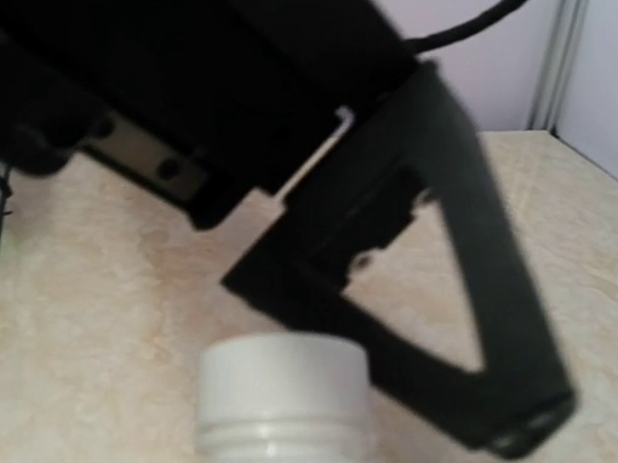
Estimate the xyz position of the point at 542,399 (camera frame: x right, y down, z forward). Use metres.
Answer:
(0.035, 0.025, 0.089)

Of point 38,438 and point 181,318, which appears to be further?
point 181,318

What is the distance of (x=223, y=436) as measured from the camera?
3.30 inches

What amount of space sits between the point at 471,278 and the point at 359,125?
0.153ft

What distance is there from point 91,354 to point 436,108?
1.124 feet

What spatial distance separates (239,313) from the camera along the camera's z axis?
1.484ft

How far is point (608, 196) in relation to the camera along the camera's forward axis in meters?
0.698

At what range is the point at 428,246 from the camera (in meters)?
0.560

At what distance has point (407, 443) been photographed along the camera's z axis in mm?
367

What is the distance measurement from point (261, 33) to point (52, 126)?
0.139ft

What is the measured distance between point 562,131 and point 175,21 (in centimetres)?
88.9

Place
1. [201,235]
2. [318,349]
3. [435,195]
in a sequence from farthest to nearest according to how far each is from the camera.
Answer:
[201,235]
[435,195]
[318,349]

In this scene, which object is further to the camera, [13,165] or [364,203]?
[364,203]

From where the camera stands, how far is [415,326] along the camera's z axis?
462 millimetres

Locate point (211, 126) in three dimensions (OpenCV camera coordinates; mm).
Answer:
(-20, -21, 124)

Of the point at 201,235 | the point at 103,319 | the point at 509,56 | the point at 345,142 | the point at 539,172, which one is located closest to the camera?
the point at 345,142

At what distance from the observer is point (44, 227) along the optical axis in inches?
20.35

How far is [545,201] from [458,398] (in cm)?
61.8

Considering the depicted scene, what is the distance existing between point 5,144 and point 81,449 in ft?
0.930

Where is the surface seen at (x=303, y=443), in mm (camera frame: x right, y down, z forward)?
(-1, 28, 80)

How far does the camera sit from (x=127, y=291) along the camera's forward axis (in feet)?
1.500

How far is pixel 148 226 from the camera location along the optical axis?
1.765 ft

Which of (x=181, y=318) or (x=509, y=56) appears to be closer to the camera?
(x=181, y=318)
